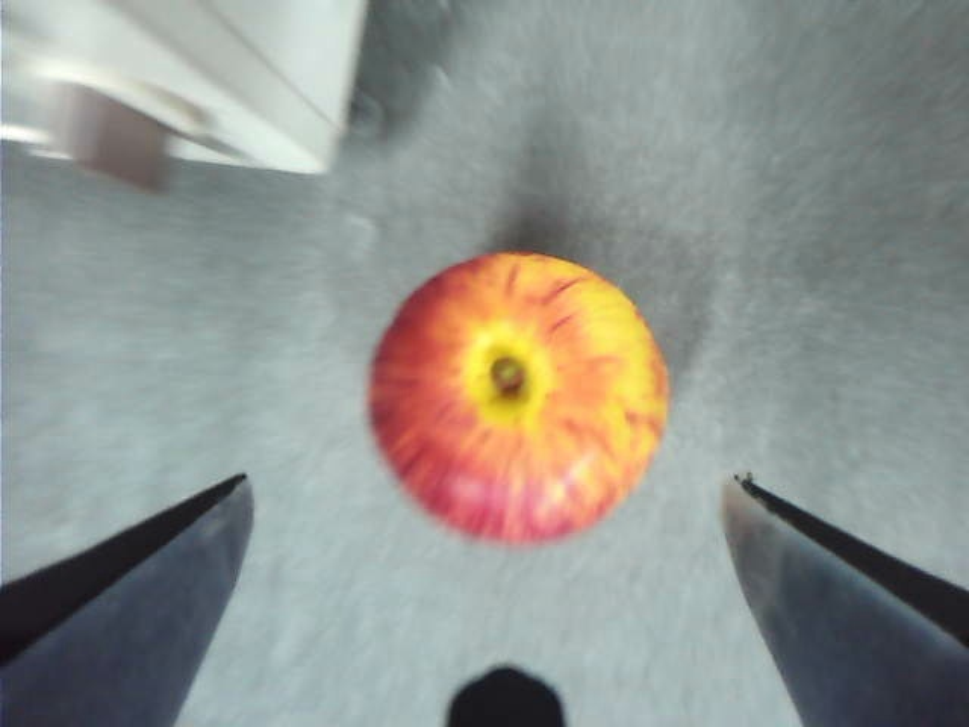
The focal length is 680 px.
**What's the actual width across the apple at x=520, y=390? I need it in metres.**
0.071m

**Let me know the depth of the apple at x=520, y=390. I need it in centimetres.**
15.6cm

